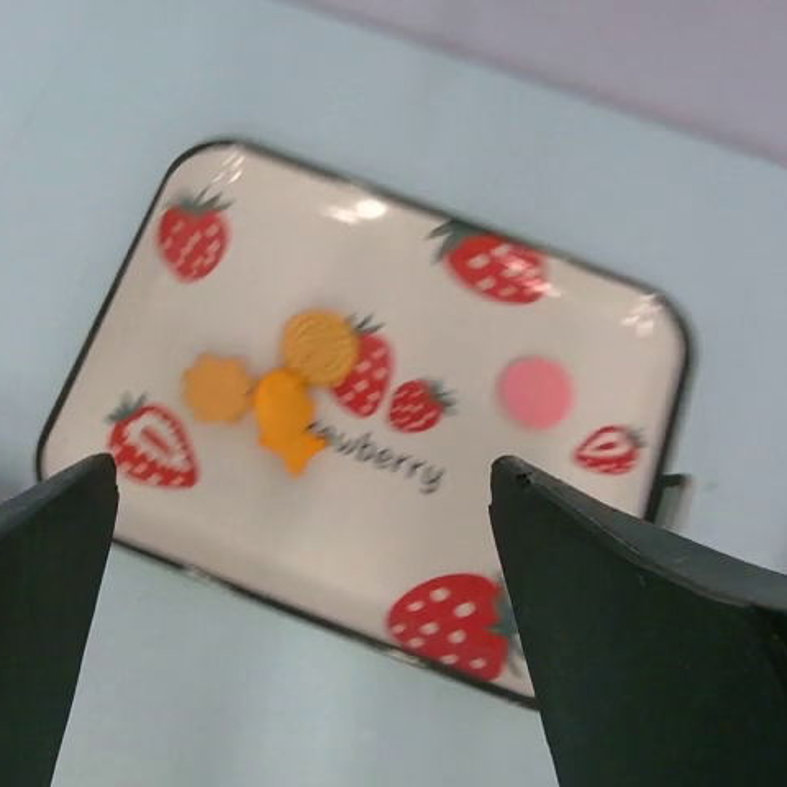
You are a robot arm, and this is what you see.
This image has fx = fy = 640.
left or right to line up w/ the strawberry tray near (504, 345)? right
Robot self-check: advance 7.8cm in gripper direction; still short of the orange cookie near (322, 345)? Answer yes or no. yes
how far till the fingertips are even with the strawberry tray near (504, 345) 20.1cm
How far must the arm move sideways so the gripper is aligned with the orange cookie near (322, 345)? right: 1.1cm
